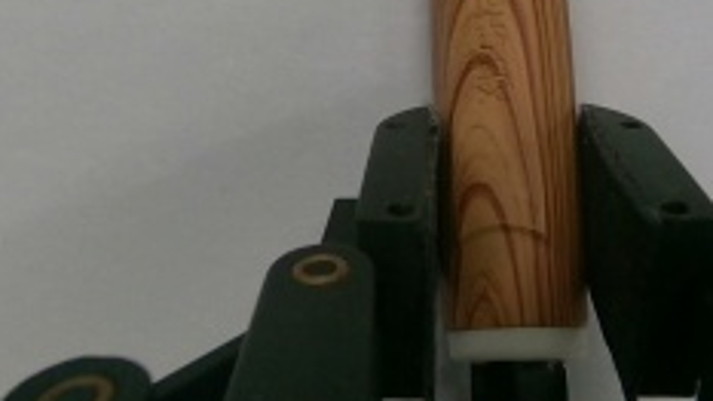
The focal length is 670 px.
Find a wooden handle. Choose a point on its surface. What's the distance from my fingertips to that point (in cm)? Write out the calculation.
Where the fingertips would meet: at (494, 170), depth: about 11.4 cm
Wooden handle: at (503, 65), depth: about 9.2 cm
Forward = object depth - fingertip depth = 9.2 - 11.4 = -2.2 cm
Right of the fingertips: about -0.1 cm
Down from the fingertips: about -1.6 cm
Straight-line distance = sqrt(forward^2 + right^2 + down^2) = sqrt((-2.2)^2 + (-0.1)^2 + (-1.6)^2) = 2.7 cm
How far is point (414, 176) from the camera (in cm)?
7.9
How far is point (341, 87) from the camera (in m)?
0.117
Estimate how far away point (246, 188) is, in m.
0.111
